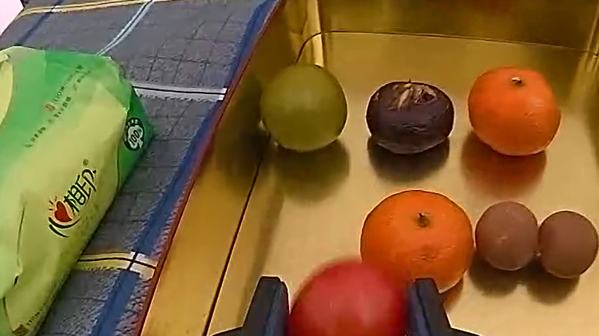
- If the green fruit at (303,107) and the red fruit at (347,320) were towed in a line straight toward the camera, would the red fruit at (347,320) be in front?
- yes
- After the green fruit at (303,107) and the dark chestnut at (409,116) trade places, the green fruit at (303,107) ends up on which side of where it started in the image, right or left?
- right
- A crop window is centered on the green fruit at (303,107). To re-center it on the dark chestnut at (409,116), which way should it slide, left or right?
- right
